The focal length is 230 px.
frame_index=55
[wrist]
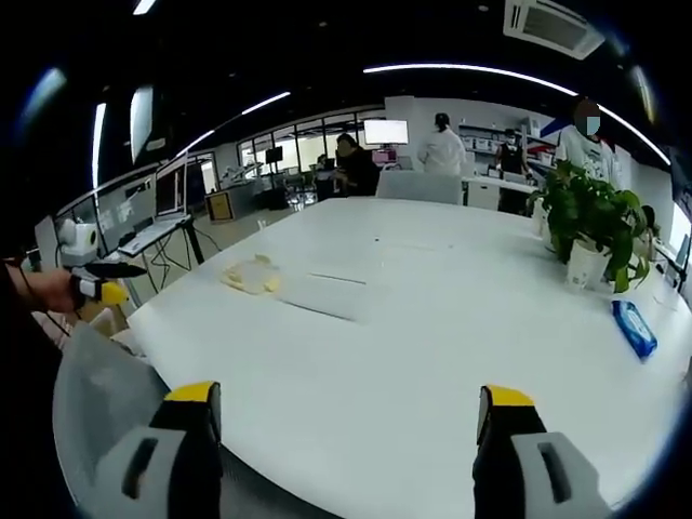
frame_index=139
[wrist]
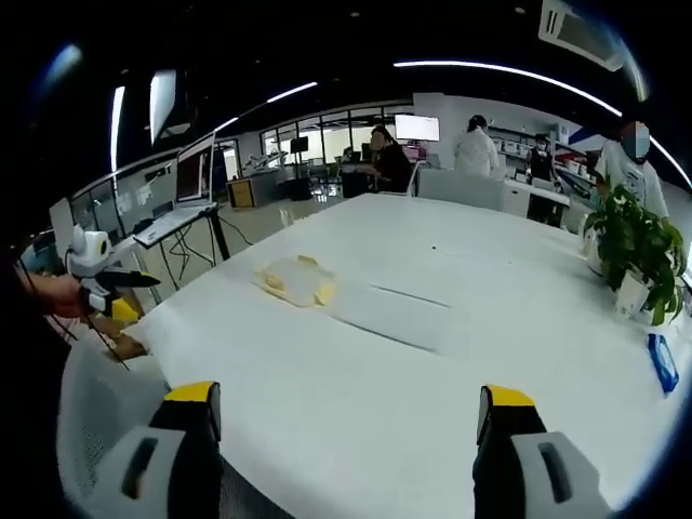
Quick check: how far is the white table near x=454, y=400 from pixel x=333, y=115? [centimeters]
650.2
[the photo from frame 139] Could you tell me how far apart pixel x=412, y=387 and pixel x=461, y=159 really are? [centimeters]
254.2
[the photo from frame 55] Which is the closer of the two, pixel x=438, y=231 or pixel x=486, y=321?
pixel x=486, y=321
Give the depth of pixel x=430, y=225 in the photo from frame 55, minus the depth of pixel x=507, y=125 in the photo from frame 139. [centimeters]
-229.8
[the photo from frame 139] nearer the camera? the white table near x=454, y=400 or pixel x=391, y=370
white table near x=454, y=400
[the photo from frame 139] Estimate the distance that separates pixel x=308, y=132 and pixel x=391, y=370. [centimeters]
656.8
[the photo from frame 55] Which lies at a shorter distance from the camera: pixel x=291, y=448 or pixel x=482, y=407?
pixel x=482, y=407
